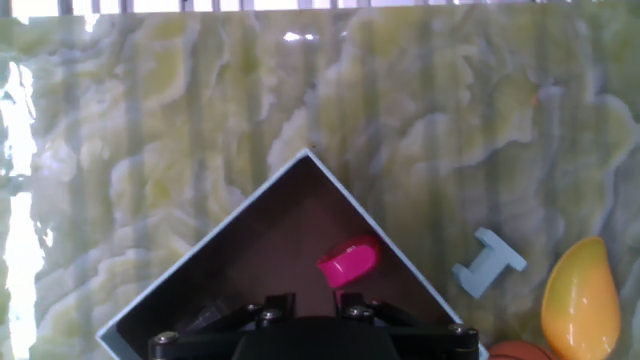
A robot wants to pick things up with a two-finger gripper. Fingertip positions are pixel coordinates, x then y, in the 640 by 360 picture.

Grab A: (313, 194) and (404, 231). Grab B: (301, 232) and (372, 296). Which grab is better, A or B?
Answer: B

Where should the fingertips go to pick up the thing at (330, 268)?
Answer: [[332, 229], [365, 282]]

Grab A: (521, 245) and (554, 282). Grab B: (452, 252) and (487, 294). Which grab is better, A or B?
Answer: B

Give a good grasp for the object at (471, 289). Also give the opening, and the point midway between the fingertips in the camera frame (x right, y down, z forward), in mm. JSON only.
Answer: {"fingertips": [[452, 236], [518, 290]], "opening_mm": 58, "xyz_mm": [110, 59, 306]}

